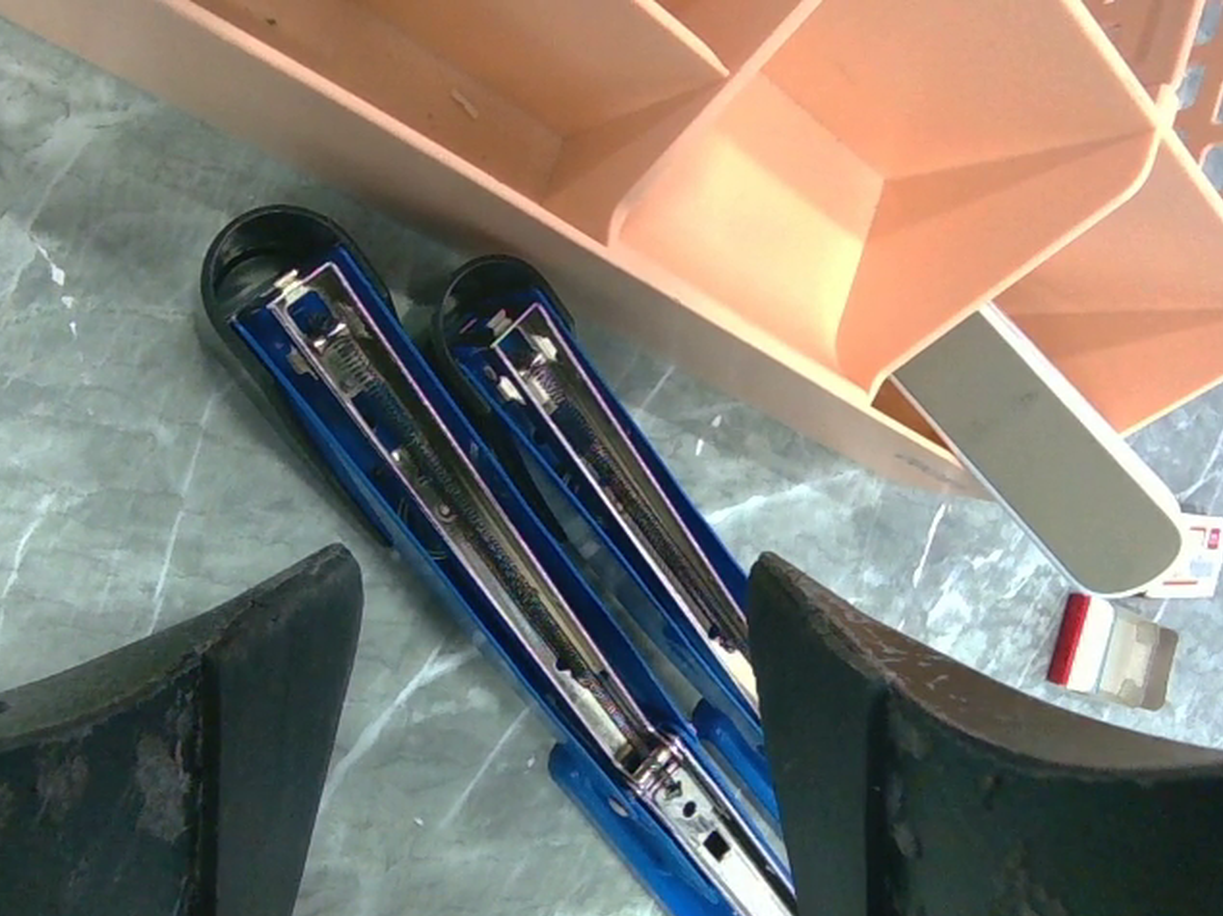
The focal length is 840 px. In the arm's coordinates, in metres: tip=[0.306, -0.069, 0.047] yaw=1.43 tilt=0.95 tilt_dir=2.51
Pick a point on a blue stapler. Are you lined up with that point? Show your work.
Blue stapler: pixel (299, 307)
Going straight down, the gripper lands at: (497, 547)
Gap right in the picture ≈ -0.038 m
Gap up in the picture ≈ 0.045 m
Picture right, in the arm's axes = (cos(yaw), sin(yaw)) = (cos(1.43), sin(1.43)) = (0.140, 0.990)
Picture up, in the arm's axes = (-sin(yaw), cos(yaw)) = (-0.990, 0.140)
Move = gap right × picture right + gap up × picture up = -0.038 × (0.140, 0.990) + 0.045 × (-0.990, 0.140) = (-0.050, -0.031) m
New position = tip + move = (0.306, -0.069) + (-0.050, -0.031) = (0.256, -0.100) m
Distance to move = √((-0.050)² + (-0.031)²) = 0.059 m
Lined up (within 0.02 m)? 0.059 ≥ 0.02, so no
